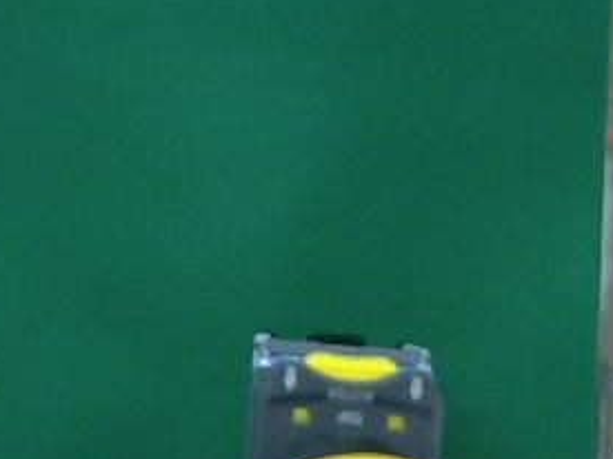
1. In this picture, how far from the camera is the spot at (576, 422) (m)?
0.209
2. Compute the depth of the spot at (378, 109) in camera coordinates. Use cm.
19.9
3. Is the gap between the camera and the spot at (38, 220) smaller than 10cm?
no
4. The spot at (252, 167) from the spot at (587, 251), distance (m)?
0.067
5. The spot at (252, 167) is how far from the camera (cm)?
20.0
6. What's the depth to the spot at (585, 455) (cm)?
21.0
